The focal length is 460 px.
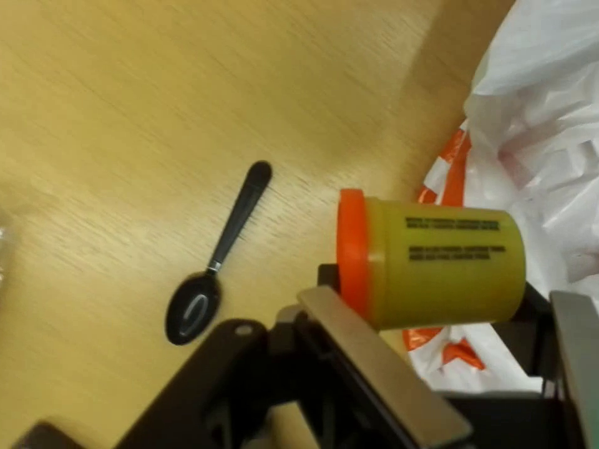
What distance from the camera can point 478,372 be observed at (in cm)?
24.5

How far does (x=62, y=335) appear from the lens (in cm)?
38.5

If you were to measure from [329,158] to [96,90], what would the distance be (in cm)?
16.4

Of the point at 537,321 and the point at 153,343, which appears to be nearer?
the point at 537,321

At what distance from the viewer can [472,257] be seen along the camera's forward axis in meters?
0.133

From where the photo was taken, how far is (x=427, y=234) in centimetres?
13.3

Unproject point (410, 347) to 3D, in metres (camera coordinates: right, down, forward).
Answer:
(0.081, 0.089, 0.328)

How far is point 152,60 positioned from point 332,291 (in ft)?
0.822

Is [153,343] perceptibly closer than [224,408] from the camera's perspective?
No

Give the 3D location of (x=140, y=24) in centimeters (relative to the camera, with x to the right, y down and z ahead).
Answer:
(-10.3, -13.1, 30.8)

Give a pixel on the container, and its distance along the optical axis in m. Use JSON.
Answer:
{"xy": [447, 269], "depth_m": 0.130}

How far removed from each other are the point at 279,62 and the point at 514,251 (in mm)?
224

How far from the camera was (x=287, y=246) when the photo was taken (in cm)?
35.0

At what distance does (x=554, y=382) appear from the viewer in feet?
0.374

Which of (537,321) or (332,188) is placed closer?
(537,321)

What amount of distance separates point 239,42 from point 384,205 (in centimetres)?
21.3

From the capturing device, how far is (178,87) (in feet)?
1.046

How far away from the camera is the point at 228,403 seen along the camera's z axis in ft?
0.286
